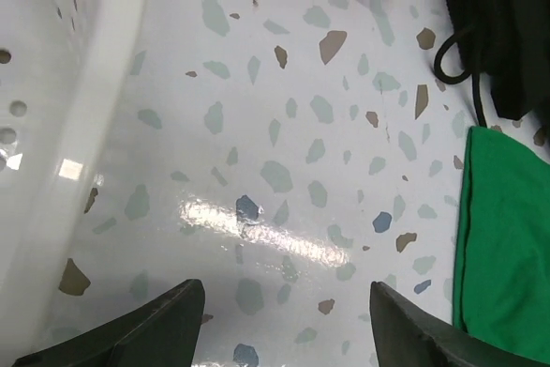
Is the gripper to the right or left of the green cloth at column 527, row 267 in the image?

left

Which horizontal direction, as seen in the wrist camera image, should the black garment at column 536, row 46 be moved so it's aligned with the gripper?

left

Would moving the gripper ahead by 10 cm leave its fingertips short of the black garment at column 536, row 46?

Yes.

